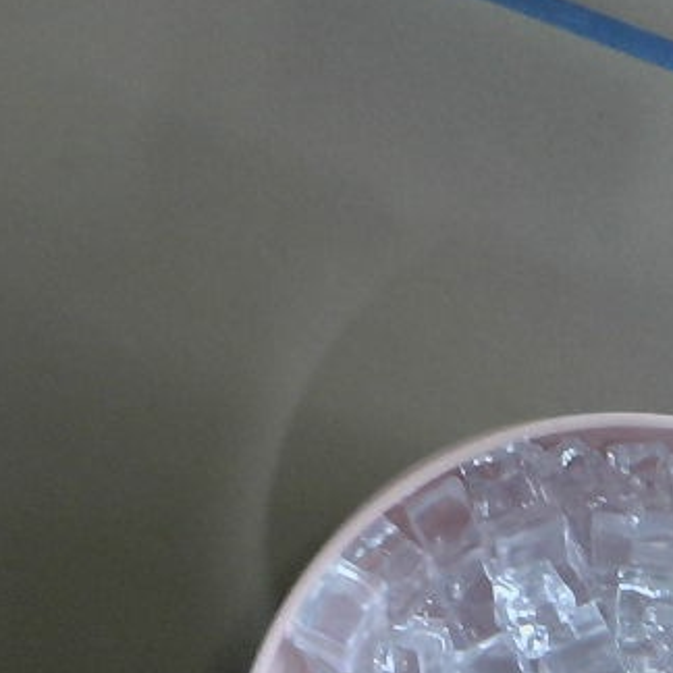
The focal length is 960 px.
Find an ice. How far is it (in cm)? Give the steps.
Position in the image: (339, 617)
Opposite edges: (321, 661), (365, 574)
Apparent size = sqrt((365 - 321)^2 + (661 - 574)^2) = 97 px
True size: about 2.8 cm
Distance from the camera = focal length * true size / apparent size = 960 * 2.8 / 97 = 27.7 cm
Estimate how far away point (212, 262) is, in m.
0.339
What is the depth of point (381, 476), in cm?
34.3
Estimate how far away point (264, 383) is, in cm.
34.0
